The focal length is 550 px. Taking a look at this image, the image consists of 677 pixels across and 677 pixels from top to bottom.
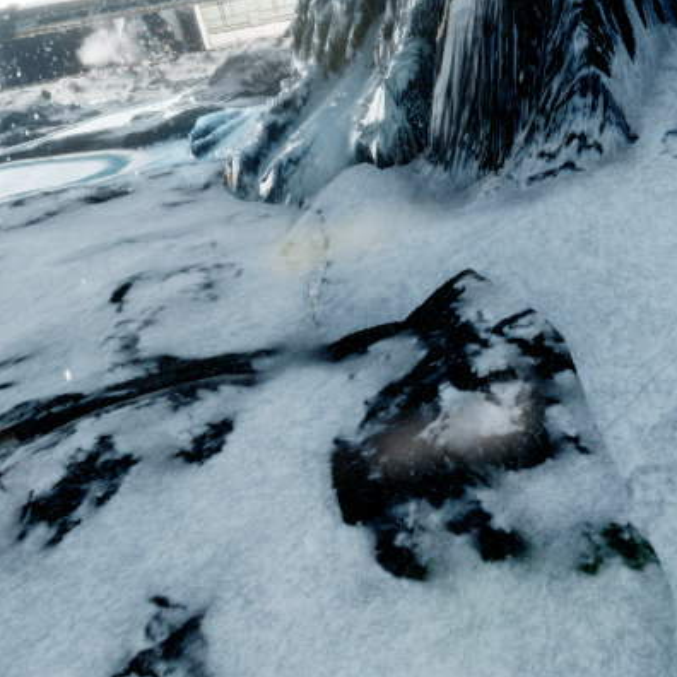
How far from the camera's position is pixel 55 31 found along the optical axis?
3701 cm

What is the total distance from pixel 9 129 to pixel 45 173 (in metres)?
10.0

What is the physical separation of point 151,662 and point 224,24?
42.3 m

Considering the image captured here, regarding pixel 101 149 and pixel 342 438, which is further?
pixel 101 149

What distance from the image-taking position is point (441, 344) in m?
4.16

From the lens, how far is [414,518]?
3.11 meters

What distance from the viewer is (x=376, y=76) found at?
8.92 metres

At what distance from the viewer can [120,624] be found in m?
2.99

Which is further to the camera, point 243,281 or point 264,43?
point 264,43

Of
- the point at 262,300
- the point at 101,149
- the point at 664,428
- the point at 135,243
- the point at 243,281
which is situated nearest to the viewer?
the point at 664,428

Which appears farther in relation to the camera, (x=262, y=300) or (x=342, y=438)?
(x=262, y=300)

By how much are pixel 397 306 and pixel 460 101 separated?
10.3 ft

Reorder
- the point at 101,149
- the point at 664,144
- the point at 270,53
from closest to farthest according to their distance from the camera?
the point at 664,144 < the point at 101,149 < the point at 270,53

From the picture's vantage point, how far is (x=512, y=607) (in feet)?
8.65

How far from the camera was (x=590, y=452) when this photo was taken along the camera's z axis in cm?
312

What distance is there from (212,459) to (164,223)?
23.8 ft

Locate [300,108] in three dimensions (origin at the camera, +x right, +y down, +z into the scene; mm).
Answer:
(-668, -4249, 10049)

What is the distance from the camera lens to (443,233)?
5791 millimetres

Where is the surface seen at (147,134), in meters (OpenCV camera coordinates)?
(-5.99, -6.55, 17.82)

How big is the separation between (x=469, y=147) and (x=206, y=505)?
5.06 m

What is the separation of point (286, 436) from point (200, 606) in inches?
48.5

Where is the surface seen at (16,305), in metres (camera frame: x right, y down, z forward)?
(-4.41, -0.48, 7.95)

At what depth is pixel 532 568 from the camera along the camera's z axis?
108 inches
